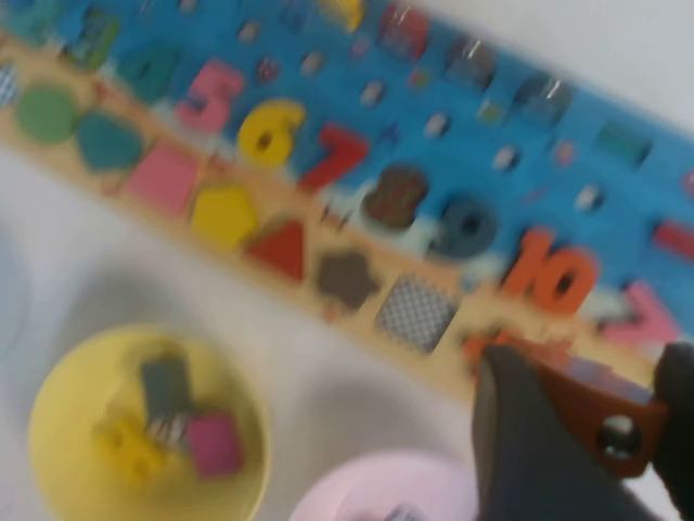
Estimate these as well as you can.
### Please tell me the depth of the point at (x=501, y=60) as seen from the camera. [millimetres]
approximately 342 millimetres

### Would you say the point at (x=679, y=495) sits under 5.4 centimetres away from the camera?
no

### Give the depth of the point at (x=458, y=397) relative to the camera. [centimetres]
approximately 33.5 centimetres

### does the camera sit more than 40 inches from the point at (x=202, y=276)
no

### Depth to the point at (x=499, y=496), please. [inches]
approximately 2.7 inches

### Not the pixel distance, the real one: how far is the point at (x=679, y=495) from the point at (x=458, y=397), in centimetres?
approximately 22.8 centimetres

